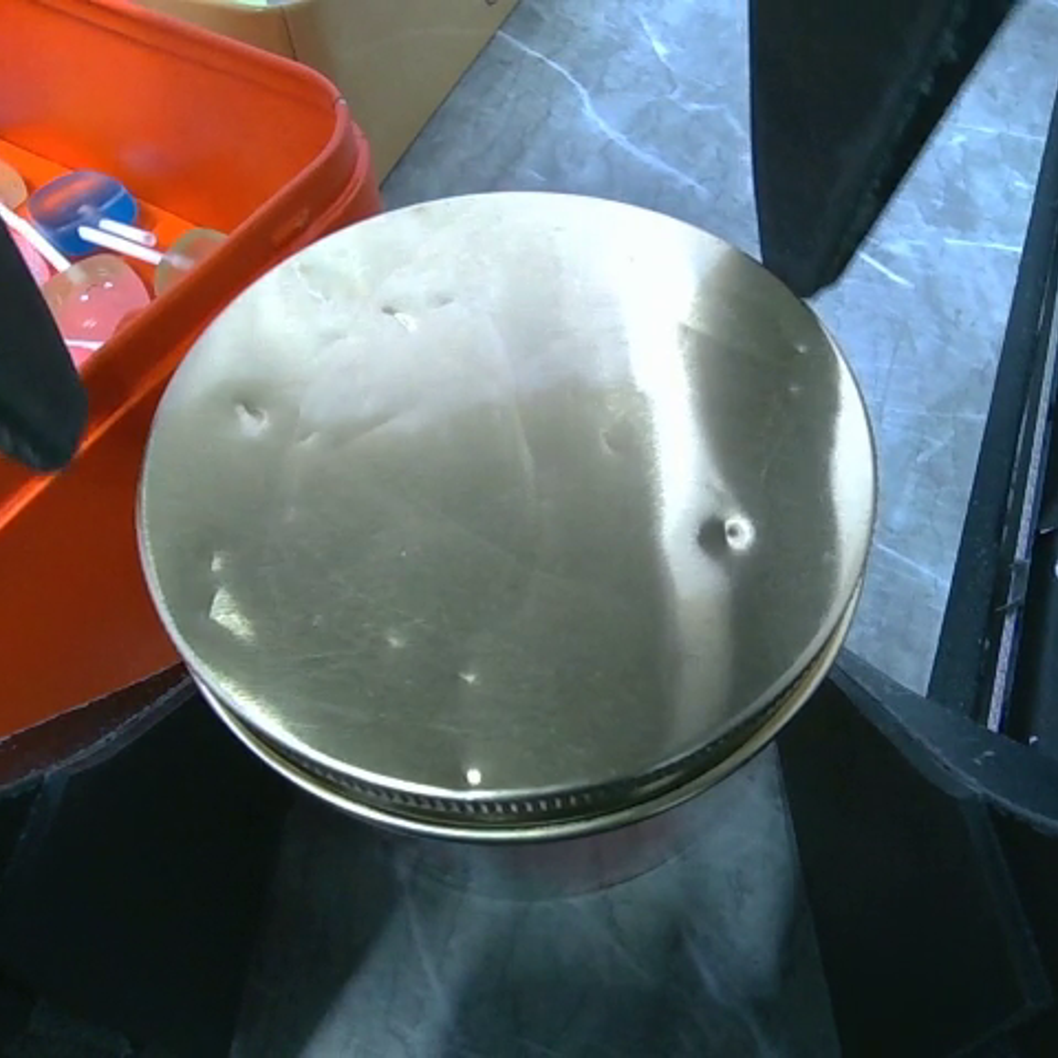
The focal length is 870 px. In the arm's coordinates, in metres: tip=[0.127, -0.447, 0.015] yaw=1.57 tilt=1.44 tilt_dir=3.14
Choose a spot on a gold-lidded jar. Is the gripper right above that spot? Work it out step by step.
Gold-lidded jar: at (505, 519)
Spot straight below the gripper: (544, 637)
Offset right in the picture: about -0.002 m
Offset up in the picture: about -0.016 m (measured in the arm's xy plane; from this camera angle, the point appears above the landing spot)
Picture right, in the arm's axes = (cos(yaw), sin(yaw)) = (cos(1.57), sin(1.57)) = (0.001, 1.000)
Picture up, in the arm's axes = (-sin(yaw), cos(yaw)) = (-1.000, 0.001)
Move = offset right * picture right + offset up * picture up = -0.002 * (0.001, 1.000) + (-0.016) * (-1.000, 0.001) = (0.016, -0.002) m
Goal = tip + move = (0.127, -0.447) + (0.016, -0.002) = (0.143, -0.449) m
Distance to move = sqrt(0.016^2 + (-0.002)^2) = 0.016 m
Lined up (within 0.02 m)? 0.016 < 0.02, so yes
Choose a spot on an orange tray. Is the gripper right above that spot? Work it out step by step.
Orange tray: at (16, 616)
Spot straight below the gripper: (544, 637)
Offset right in the picture: about -0.068 m
Offset up in the picture: about -0.015 m (measured in the arm's xy plane; from this camera angle, the point appears above the landing spot)
Picture right, in the arm's axes = (cos(yaw), sin(yaw)) = (cos(1.57), sin(1.57)) = (0.001, 1.000)
Picture up, in the arm's axes = (-sin(yaw), cos(yaw)) = (-1.000, 0.001)
Move = offset right * picture right + offset up * picture up = -0.068 * (0.001, 1.000) + (-0.015) * (-1.000, 0.001) = (0.015, -0.068) m
Goal = tip + move = (0.127, -0.447) + (0.015, -0.068) = (0.142, -0.515) m
Distance to move = sqrt(0.015^2 + (-0.068)^2) = 0.070 m
Lined up (within 0.02 m)? 0.070 >= 0.02, so no
